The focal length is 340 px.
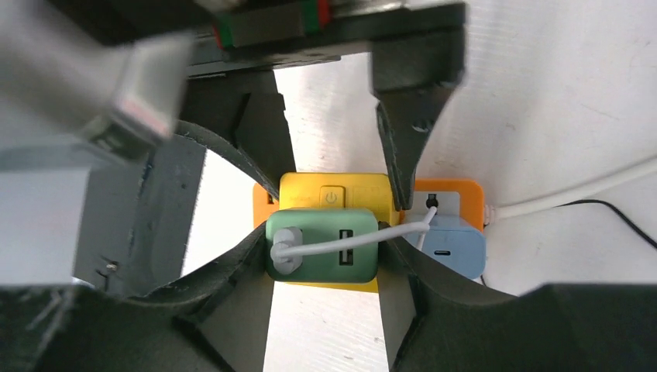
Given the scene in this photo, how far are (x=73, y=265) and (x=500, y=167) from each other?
41.0cm

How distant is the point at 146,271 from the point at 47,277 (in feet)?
0.44

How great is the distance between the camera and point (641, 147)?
8.02 inches

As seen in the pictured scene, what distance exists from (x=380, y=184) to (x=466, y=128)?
0.11 metres

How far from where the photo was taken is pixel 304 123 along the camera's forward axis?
26.3 centimetres

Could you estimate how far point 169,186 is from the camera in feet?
1.00

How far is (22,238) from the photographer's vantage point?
1.195ft

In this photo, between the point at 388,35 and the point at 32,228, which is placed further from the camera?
the point at 32,228

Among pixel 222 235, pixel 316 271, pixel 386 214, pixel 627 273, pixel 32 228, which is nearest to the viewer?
pixel 316 271

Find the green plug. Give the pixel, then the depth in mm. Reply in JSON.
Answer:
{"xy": [321, 244], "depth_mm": 118}

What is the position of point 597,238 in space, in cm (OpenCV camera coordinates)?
(17.3, 3.2, 21.3)

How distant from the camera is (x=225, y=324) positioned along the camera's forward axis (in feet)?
0.24

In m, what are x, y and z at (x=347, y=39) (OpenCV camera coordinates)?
(0.005, -0.037, 0.083)

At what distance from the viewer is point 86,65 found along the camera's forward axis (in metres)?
0.06

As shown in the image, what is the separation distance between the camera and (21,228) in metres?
0.36

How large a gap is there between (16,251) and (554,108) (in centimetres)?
53.0

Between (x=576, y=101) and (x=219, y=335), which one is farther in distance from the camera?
(x=576, y=101)

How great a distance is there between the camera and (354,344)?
26.5cm

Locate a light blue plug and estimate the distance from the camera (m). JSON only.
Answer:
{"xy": [453, 244], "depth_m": 0.169}
